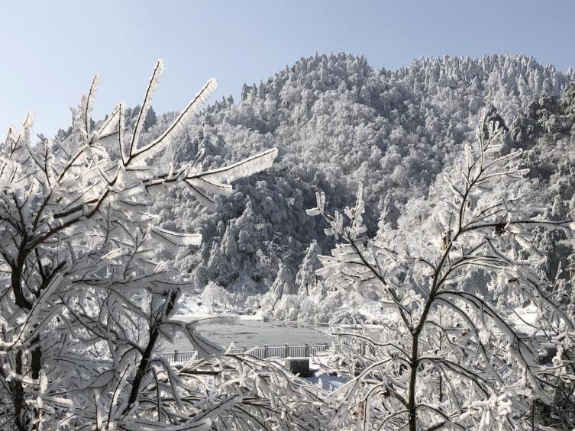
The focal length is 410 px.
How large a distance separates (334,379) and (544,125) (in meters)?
60.3

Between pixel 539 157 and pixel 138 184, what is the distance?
6278cm

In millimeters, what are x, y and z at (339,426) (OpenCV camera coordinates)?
(357, 1453, 2830)

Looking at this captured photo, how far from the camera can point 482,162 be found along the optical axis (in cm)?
259

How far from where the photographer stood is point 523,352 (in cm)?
218

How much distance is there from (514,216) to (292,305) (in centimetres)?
4487

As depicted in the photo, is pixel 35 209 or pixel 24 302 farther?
pixel 35 209

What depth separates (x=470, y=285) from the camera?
38.2 m

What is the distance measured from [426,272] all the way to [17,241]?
2.40 metres

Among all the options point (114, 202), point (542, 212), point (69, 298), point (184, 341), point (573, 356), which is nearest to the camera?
point (114, 202)

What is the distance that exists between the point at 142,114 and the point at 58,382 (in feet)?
3.41

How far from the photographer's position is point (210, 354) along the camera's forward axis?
162 cm

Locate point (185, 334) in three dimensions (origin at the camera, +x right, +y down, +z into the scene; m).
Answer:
(-0.39, 0.46, 1.58)

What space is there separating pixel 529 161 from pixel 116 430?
60.6 m

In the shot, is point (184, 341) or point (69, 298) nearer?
point (69, 298)

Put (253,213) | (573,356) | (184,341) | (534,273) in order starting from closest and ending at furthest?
(534,273) < (573,356) < (184,341) < (253,213)

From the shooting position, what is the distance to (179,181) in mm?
1453

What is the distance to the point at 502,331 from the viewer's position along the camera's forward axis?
86.4 inches

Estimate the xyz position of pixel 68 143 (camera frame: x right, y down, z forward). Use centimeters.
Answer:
(-125, -41, 235)

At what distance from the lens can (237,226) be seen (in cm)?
7718

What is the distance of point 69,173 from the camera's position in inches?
66.7

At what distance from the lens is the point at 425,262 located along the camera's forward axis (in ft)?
8.50

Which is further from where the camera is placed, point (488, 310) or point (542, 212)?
point (542, 212)
